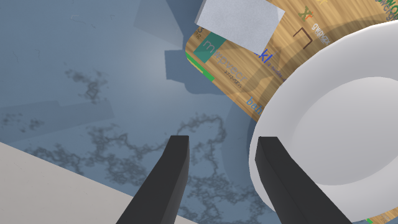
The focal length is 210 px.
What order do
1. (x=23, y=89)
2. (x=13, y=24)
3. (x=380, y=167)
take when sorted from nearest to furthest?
(x=13, y=24), (x=23, y=89), (x=380, y=167)

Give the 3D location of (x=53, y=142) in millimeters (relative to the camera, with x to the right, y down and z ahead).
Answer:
(-144, 30, 206)

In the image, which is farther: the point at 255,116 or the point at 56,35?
the point at 255,116

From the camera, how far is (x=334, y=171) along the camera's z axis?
23.9 cm

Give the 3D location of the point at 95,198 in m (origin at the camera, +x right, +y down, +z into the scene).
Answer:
(-0.537, 0.447, 1.071)

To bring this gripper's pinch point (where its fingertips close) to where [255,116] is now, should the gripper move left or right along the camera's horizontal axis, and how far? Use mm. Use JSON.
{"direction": "right", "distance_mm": 43}

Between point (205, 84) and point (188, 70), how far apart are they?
2.0 cm

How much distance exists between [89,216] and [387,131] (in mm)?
1320

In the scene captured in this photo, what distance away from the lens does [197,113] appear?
20.2 cm

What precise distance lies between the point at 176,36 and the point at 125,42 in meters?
0.042

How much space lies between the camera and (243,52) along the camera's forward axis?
179 millimetres

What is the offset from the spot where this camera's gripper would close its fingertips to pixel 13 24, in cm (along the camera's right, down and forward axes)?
(-15.6, -8.8, 4.5)

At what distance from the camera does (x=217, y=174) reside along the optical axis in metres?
0.236

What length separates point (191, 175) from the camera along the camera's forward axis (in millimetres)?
234

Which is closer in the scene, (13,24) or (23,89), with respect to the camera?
(13,24)

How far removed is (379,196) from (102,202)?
1166 millimetres

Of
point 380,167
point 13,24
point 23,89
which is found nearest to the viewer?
point 13,24

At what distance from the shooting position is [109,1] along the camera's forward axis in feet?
0.517

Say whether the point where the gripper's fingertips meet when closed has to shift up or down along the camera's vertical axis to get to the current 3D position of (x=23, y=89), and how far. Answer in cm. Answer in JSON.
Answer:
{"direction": "up", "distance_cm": 3.9}

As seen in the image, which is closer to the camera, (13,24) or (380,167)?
(13,24)

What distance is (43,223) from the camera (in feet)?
3.689

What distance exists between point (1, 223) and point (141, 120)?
1.462 meters

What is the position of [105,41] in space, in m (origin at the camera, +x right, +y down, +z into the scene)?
(-0.076, -0.057, 0.169)

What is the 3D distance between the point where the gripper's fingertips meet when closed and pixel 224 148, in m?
0.109

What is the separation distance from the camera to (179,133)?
0.689ft

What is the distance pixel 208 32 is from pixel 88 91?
118 millimetres

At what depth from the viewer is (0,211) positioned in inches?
42.14
